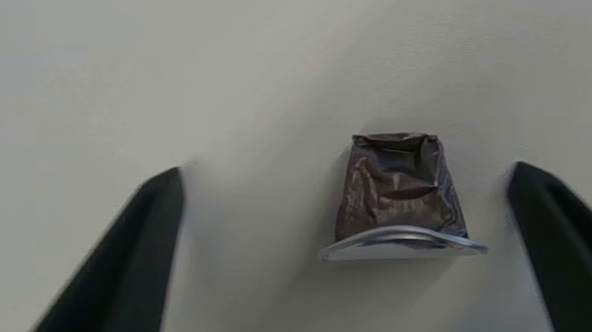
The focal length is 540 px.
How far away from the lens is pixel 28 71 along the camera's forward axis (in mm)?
137

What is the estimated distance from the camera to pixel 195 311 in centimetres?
13.7

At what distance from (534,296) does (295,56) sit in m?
0.082

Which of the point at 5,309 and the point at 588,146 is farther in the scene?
the point at 5,309

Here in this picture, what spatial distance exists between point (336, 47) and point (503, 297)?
7.3 centimetres

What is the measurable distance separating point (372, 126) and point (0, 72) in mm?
93

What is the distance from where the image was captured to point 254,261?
13.4 centimetres

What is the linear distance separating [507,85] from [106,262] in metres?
0.094

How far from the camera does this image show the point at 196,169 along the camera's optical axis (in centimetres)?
13.4

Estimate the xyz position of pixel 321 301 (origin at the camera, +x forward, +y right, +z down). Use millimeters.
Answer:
(133, 6, 34)

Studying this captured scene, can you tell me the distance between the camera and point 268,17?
0.424 ft

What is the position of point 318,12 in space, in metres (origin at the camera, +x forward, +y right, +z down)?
(0.128, 0.005, -0.035)

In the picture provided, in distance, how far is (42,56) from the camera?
0.136m

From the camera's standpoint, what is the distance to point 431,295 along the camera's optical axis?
0.130 metres

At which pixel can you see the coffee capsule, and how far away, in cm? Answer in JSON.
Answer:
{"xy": [398, 191], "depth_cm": 11.0}

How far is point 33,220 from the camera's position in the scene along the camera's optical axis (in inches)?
5.51

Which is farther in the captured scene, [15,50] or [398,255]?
[15,50]
